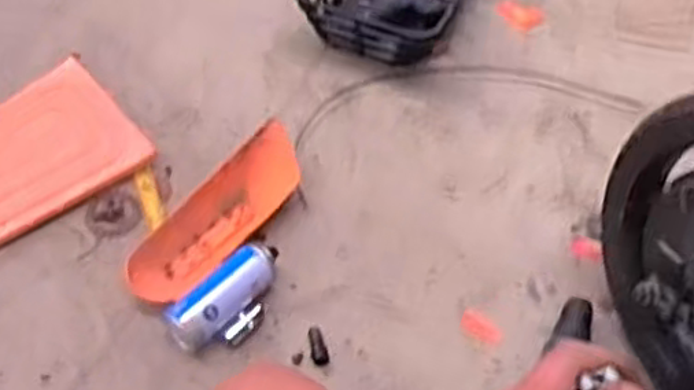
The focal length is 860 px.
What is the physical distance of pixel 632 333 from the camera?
46.38 inches

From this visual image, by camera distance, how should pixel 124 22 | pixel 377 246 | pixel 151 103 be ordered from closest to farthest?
pixel 377 246 → pixel 151 103 → pixel 124 22

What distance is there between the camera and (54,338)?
115.3cm

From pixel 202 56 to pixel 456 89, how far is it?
444 millimetres

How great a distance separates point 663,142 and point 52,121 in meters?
0.902

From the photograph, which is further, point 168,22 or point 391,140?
point 168,22

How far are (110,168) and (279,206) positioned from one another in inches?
11.28

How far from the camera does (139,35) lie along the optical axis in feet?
5.124

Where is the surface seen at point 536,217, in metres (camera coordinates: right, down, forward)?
(0.278, 0.034, 1.343)

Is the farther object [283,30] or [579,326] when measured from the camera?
[283,30]

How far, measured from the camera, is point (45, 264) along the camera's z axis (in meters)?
1.229

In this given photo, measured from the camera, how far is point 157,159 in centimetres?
135.4

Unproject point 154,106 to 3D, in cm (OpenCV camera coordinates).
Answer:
(-32.6, -15.0, 142.8)

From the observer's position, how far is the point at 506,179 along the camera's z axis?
1.387 metres

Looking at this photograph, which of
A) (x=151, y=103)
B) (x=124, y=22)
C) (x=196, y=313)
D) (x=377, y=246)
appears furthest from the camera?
(x=124, y=22)

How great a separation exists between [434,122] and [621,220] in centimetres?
39.2

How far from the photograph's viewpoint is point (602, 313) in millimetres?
1230

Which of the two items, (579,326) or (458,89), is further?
(458,89)

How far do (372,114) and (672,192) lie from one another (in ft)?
1.742

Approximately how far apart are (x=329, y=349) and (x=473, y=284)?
23.5cm

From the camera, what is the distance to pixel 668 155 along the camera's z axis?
108.1cm

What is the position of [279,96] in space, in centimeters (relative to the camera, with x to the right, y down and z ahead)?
(-11.7, -16.6, 145.9)

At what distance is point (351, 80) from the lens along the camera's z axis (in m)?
1.489
